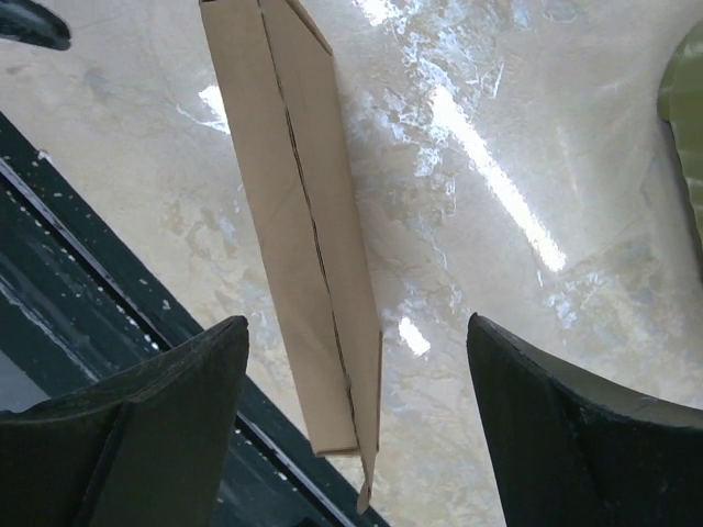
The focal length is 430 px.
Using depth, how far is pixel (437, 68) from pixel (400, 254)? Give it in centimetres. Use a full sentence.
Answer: Pixel (437, 68) and pixel (400, 254) sit about 12.4 cm from each other.
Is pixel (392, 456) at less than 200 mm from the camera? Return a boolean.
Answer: false
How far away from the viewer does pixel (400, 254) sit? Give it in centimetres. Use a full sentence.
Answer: In camera coordinates, pixel (400, 254) has a depth of 30.9 cm.
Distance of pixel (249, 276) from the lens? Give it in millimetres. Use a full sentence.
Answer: From the viewpoint of this photo, pixel (249, 276) is 325 mm away.
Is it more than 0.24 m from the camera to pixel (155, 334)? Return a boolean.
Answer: true
